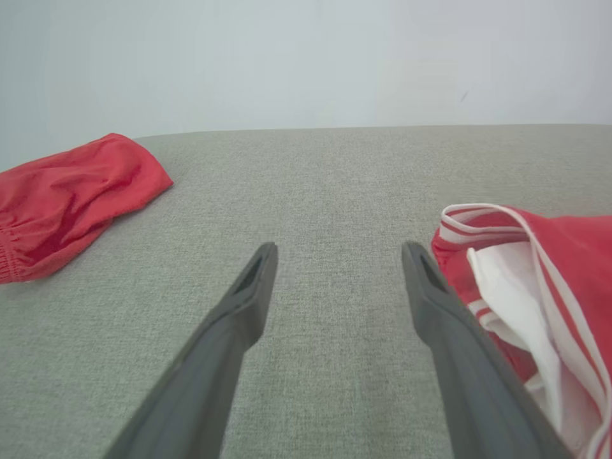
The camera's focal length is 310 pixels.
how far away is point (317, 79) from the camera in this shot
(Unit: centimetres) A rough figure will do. It's 56 centimetres away.
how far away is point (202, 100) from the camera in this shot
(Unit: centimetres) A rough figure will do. It's 60 centimetres away.
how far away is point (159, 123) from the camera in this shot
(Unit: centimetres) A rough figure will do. It's 62 centimetres away.
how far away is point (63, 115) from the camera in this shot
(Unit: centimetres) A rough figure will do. It's 63 centimetres away.
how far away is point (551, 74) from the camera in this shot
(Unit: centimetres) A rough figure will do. It's 52 centimetres away.
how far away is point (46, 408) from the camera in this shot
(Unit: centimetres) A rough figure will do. It's 16 centimetres away.
